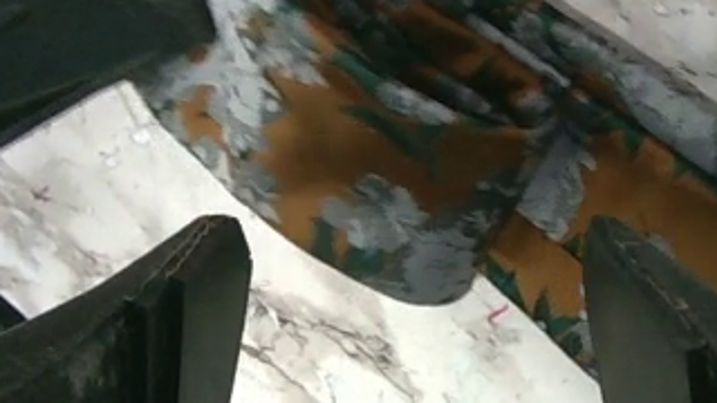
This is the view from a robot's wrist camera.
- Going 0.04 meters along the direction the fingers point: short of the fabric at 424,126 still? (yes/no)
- no
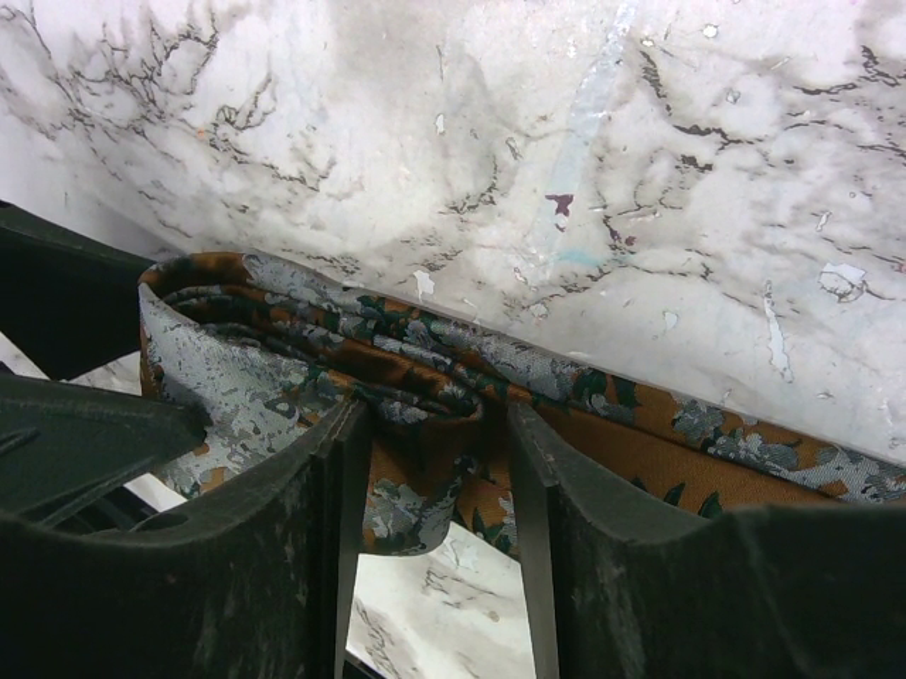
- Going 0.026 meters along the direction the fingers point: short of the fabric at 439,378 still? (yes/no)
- no
